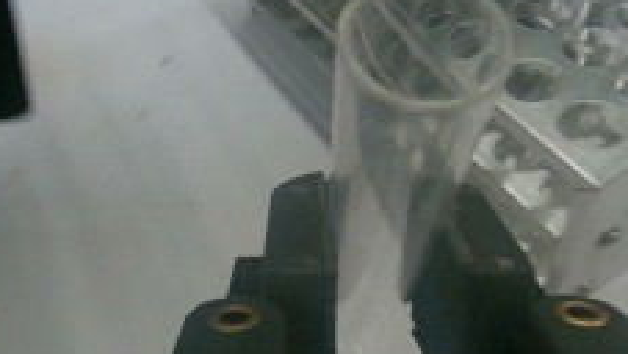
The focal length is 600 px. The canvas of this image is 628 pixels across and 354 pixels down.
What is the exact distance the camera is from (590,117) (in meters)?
0.169

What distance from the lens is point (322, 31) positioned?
0.271 m

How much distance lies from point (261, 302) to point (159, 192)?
207 mm

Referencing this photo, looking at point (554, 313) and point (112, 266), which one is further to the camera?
point (112, 266)

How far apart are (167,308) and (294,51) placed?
0.157m

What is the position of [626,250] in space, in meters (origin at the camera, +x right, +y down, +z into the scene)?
(0.106, 0.025, 0.200)

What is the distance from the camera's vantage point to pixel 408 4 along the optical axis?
0.239 feet

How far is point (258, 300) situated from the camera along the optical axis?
0.252ft

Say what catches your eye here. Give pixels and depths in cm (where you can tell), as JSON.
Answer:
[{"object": "clear test tube", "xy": [408, 136]}, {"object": "metal rack", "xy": [598, 78], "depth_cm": 17.7}]

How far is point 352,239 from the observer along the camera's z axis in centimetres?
8.4

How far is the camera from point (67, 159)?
296 mm

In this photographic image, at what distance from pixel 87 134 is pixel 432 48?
0.865ft

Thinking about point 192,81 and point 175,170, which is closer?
point 175,170

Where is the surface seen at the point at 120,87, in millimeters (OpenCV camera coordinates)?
(-102, -47, 326)

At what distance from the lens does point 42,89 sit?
13.15 inches

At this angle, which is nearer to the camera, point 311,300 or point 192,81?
point 311,300

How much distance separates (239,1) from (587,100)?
24.0 centimetres

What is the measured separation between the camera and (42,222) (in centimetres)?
27.2
